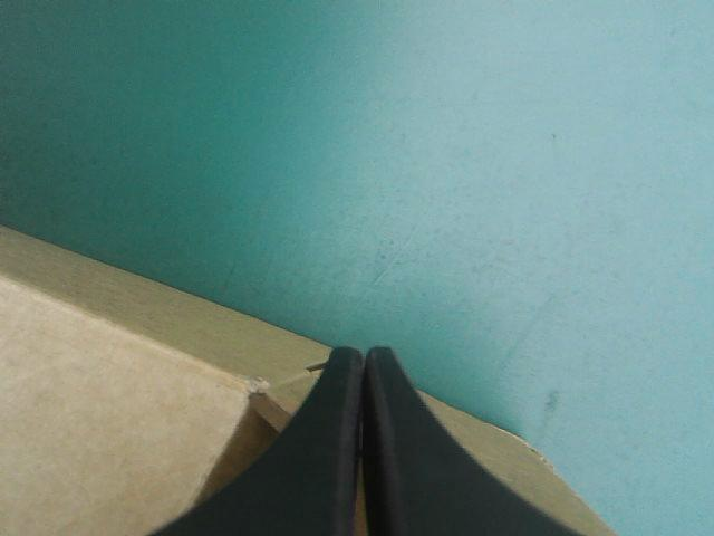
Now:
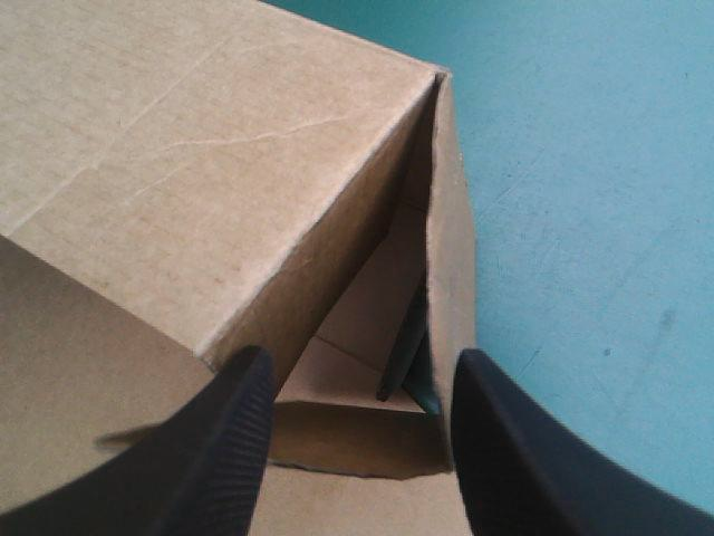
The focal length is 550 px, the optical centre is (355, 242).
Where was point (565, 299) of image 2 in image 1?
[450, 388]
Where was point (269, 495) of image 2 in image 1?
out of view
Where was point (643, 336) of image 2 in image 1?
[530, 420]
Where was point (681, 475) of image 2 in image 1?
out of view
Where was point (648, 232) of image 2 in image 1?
[527, 309]
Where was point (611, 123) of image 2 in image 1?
[482, 193]
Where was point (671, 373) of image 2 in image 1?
[560, 456]
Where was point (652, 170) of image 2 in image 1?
[525, 242]
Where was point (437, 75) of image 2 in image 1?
moved
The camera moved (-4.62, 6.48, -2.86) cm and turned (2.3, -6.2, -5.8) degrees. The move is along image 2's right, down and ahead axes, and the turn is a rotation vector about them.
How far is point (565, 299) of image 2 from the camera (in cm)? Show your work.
Same point in image 1: (450, 388)
Lens distortion: small
Corrected for the turn = (450, 388) rotated by (-2.3, 6.2, 5.8) degrees = (497, 428)
Shift in y = 428 - 299 = 129 px
Pixels from centre = 428 - 242 = 186 px
Depth = (focal length * move down - pixels from centre * move ahead) / shift = (550 * 6.48 - 186 * (-2.86)) / 129 = (3564 - (-531.96)) / 129 = 4095.96 / 129 = 31.8 cm
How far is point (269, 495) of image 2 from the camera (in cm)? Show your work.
Same point in image 1: out of view, so can't triangulate
Depth by eye ≈ 33.5 cm
